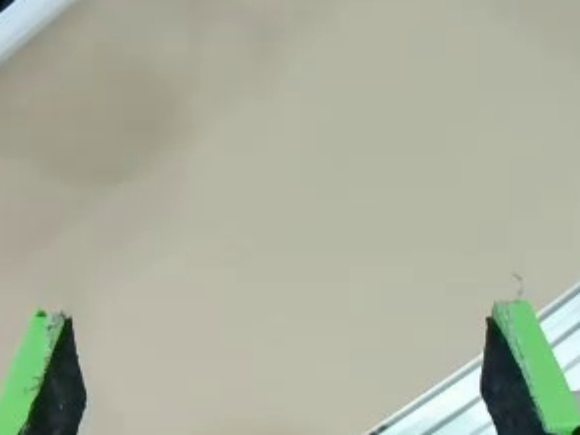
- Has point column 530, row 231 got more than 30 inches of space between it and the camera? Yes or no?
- No.
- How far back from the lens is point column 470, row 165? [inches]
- Roughly 18.4 inches.
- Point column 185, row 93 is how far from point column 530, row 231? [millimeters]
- Roughly 247 millimeters.
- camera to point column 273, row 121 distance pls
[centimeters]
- Roughly 45.2 centimeters.
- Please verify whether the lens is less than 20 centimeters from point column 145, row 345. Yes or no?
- No.
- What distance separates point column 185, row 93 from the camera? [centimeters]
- Roughly 44.5 centimeters.
